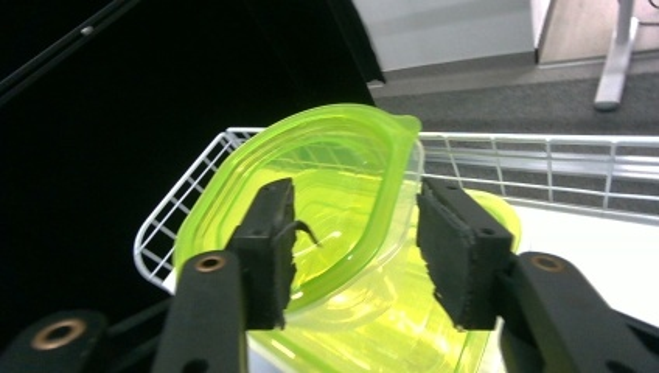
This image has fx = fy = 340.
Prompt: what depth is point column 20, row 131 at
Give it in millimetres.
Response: 856 mm

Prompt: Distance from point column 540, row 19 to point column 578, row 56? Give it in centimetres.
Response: 26.1 cm

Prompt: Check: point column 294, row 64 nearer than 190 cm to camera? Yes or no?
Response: yes

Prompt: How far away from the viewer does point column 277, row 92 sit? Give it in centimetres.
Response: 139.8 cm

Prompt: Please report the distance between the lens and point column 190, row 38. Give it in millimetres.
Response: 1110 mm

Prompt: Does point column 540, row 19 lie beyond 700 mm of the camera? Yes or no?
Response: yes

